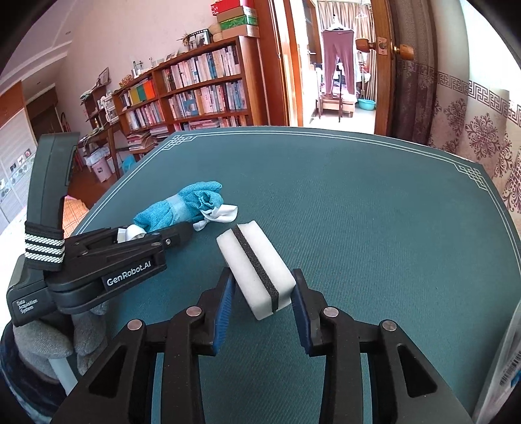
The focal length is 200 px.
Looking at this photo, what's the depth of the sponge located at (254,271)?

108 mm

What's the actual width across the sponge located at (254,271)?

28 mm

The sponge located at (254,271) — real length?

59 mm

